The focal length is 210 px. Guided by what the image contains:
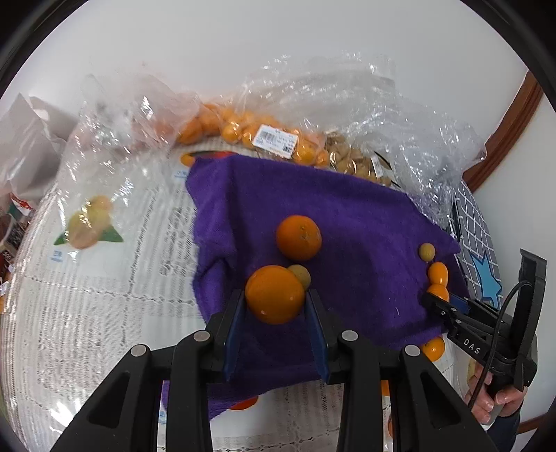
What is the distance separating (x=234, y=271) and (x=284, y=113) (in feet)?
0.836

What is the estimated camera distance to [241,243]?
0.613 ft

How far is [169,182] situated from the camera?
213 mm

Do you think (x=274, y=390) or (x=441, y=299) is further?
(x=441, y=299)

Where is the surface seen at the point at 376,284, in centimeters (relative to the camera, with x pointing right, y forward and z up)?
(10.9, 20.8, -4.6)

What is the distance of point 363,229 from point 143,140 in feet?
0.918

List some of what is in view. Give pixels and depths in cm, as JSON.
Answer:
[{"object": "purple terry towel", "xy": [348, 208], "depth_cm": 26.7}, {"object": "round glossy orange fruit", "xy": [275, 295], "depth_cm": 10.8}]

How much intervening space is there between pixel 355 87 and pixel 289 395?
0.418m

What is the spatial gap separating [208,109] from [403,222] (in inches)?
13.69

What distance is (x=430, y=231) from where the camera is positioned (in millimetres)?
278

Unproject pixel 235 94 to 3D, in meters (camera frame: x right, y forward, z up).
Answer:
(-0.059, 0.265, 0.223)

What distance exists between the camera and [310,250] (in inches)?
7.12

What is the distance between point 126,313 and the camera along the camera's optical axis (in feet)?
0.424

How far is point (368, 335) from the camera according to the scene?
17.3 centimetres

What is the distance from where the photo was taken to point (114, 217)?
0.169 m

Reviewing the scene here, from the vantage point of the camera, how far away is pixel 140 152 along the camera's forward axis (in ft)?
0.597

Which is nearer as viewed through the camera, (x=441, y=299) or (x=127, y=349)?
(x=127, y=349)

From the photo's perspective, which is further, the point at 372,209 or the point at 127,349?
the point at 372,209
